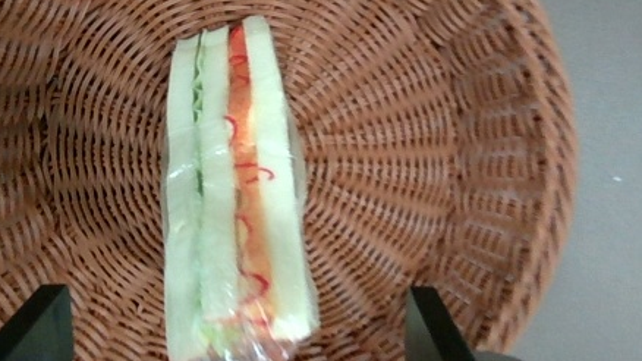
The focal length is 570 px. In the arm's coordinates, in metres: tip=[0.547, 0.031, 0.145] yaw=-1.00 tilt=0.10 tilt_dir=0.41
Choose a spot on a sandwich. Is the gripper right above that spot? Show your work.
Sandwich: pixel (235, 212)
Going straight down, the gripper lands at: (248, 255)
Offset right in the image ≈ -0.005 m
Offset up in the image ≈ 0.012 m
Image right, in the arm's axes = (cos(yaw), sin(yaw)) = (cos(-1.00), sin(-1.00)) = (0.540, -0.841)
Image up, in the arm's axes = (-sin(yaw), cos(yaw)) = (0.841, 0.540)
Move = offset right × image right + offset up × image up = -0.005 × (0.540, -0.841) + 0.012 × (0.841, 0.540) = (0.007, 0.011) m
Target = tip + move = (0.547, 0.031) + (0.007, 0.011) = (0.554, 0.042) m
Length of the move = √(0.007² + 0.011²) = 0.013 m
Lined up (within 0.02 m)? 0.013 < 0.02, so yes
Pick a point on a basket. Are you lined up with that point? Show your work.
Basket: pixel (430, 18)
Going straight down, the gripper lands at: (248, 255)
Offset right in the image ≈ 0.088 m
Offset up in the image ≈ 0.089 m
Image right, in the arm's axes = (cos(yaw), sin(yaw)) = (cos(-1.00), sin(-1.00)) = (0.540, -0.841)
Image up, in the arm's axes = (-sin(yaw), cos(yaw)) = (0.841, 0.540)
Move = offset right × image right + offset up × image up = 0.088 × (0.540, -0.841) + 0.089 × (0.841, 0.540) = (0.122, -0.026) m
Target = tip + move = (0.547, 0.031) + (0.122, -0.026) = (0.669, 0.005) m
Length of the move = √(0.122² + (-0.026)²) = 0.125 m
Lined up (within 0.02 m)? 0.125 ≥ 0.02, so no
